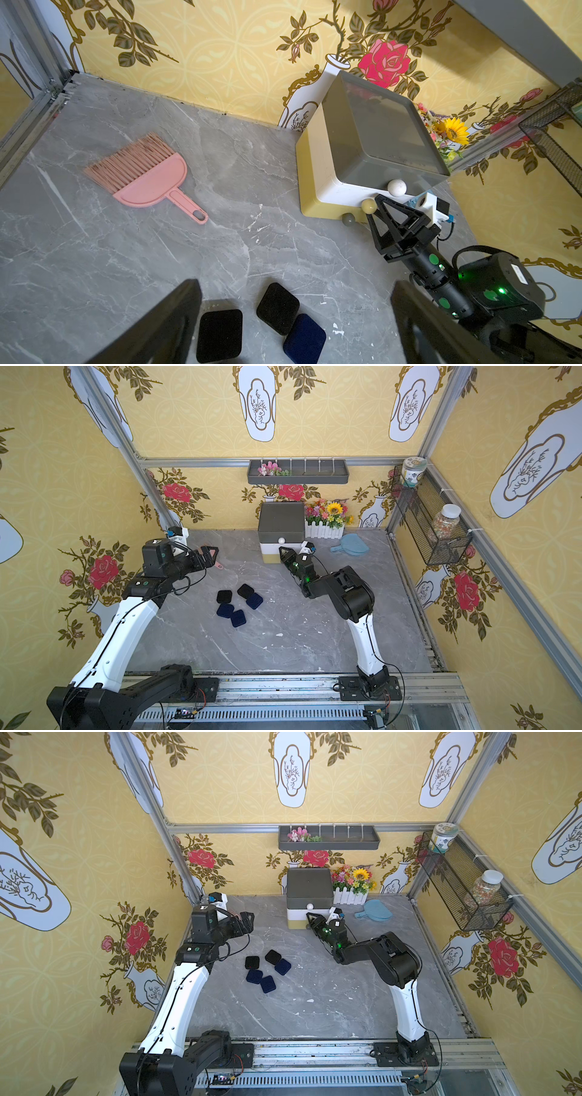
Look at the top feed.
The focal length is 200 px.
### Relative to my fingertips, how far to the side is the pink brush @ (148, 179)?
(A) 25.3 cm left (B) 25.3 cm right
A

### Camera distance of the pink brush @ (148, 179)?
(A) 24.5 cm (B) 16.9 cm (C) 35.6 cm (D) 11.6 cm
C

